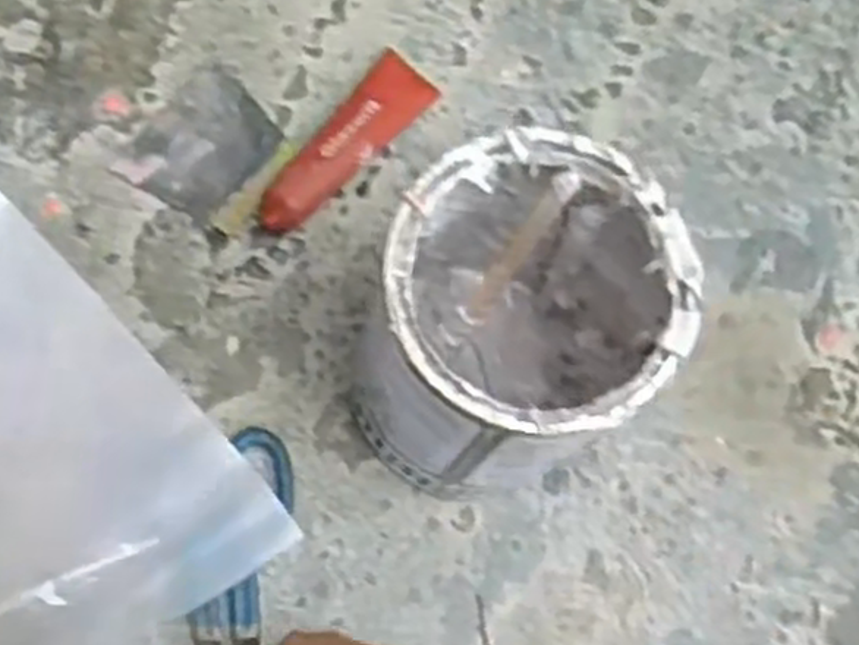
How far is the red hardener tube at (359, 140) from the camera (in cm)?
75.7
